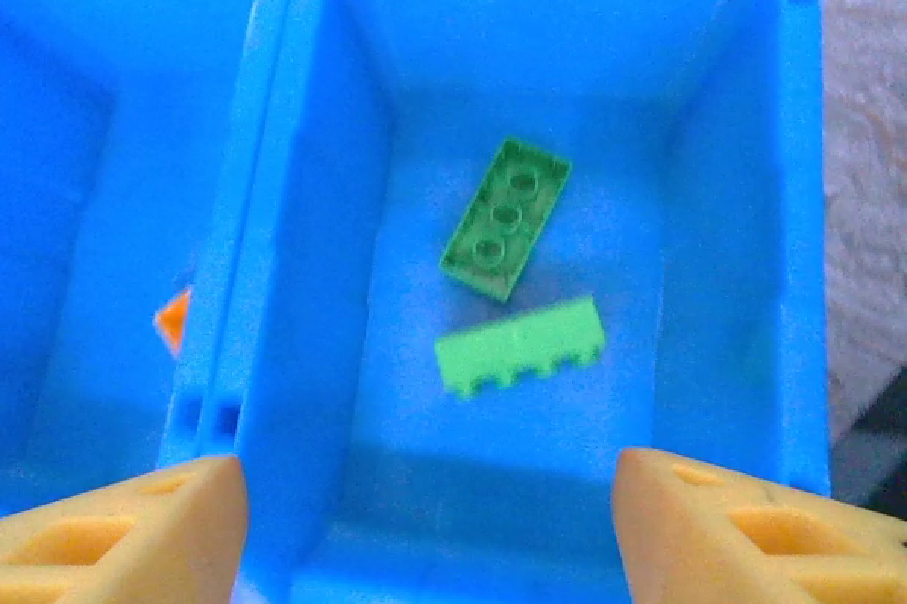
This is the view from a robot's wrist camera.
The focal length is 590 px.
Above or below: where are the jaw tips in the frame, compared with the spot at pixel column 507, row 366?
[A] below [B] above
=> [A] below
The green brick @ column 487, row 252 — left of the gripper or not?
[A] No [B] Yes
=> [A] No
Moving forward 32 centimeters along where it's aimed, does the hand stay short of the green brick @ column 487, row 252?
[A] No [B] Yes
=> [A] No
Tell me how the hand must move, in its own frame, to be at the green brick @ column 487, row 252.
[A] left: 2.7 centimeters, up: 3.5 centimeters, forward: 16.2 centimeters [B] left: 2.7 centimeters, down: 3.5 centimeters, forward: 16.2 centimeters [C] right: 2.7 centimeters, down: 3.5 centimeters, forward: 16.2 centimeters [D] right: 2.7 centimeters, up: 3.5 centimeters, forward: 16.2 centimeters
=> [C] right: 2.7 centimeters, down: 3.5 centimeters, forward: 16.2 centimeters
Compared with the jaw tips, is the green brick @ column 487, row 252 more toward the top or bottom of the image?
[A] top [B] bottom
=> [A] top
